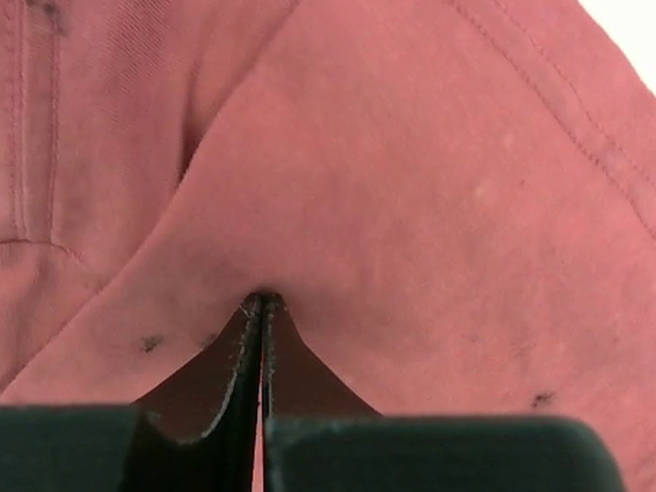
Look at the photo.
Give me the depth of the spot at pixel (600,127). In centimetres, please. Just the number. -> 14.0
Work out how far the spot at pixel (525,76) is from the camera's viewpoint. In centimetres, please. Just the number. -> 13.4
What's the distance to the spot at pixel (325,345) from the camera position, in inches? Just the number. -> 6.0
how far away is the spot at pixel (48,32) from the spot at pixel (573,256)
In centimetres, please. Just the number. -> 13.6
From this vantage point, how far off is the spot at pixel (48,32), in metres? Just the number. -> 0.113
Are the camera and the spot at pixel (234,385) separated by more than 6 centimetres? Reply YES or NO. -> YES
